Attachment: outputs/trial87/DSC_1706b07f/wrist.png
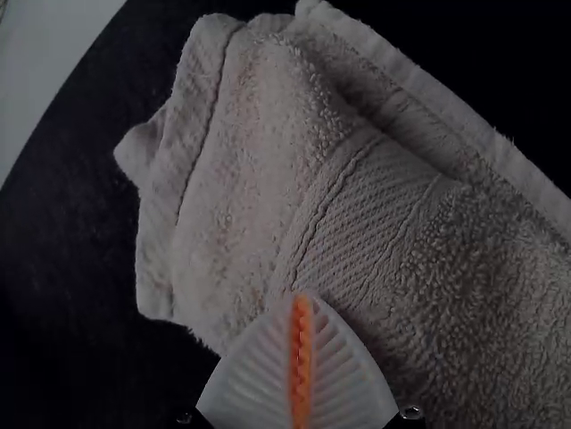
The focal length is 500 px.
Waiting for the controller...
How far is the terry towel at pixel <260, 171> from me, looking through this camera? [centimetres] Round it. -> ~15 centimetres
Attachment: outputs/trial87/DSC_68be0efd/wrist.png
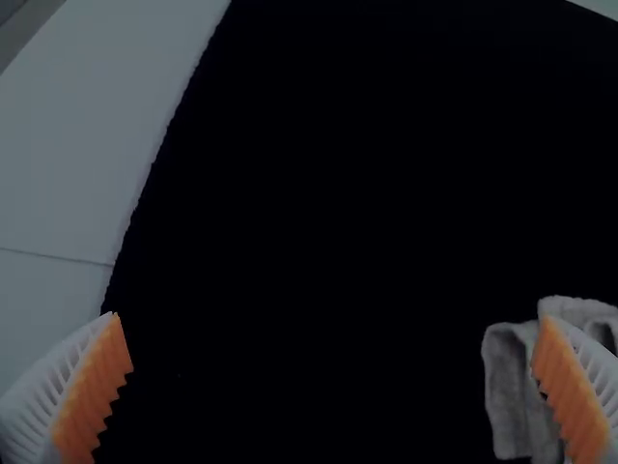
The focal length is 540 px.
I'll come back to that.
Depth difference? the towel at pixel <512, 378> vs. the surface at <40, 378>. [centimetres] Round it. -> ~15 centimetres
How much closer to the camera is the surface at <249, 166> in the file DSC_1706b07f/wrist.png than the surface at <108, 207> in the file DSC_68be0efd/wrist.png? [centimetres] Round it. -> 15 centimetres
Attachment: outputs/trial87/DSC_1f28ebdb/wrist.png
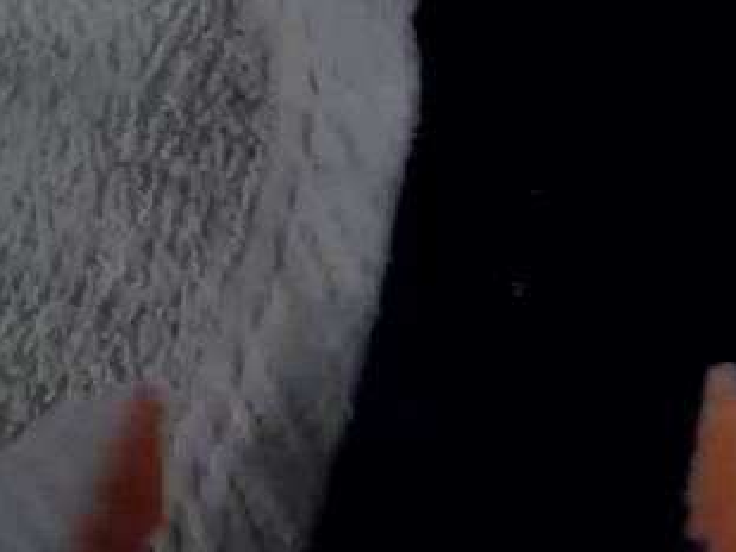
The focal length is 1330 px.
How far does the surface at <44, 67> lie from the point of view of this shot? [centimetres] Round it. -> ~14 centimetres
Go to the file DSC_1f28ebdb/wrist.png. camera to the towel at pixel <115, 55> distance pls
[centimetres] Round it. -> ~14 centimetres
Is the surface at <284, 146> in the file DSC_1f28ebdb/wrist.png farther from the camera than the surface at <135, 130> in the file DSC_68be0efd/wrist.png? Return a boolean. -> False
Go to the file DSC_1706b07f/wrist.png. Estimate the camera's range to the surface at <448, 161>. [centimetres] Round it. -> ~15 centimetres
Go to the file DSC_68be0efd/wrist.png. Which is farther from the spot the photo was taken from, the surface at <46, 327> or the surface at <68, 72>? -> The surface at <68, 72>
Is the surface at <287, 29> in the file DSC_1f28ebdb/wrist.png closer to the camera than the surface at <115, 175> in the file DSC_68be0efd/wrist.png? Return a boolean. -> True
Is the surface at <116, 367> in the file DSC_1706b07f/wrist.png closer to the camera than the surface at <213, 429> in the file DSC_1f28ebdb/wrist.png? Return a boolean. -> False
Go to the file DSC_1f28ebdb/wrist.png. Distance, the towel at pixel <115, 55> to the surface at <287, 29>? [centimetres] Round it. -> ~2 centimetres
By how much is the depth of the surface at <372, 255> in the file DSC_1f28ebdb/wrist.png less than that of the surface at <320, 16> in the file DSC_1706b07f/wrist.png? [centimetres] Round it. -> 4 centimetres
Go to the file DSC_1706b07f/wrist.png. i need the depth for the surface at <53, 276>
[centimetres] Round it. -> ~27 centimetres
